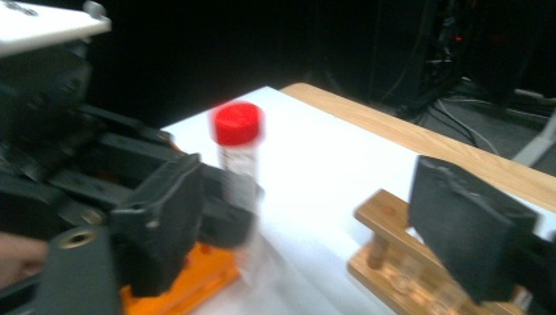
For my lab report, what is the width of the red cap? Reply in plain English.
roughly 1.8 cm
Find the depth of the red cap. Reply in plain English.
That's 11.0 cm.
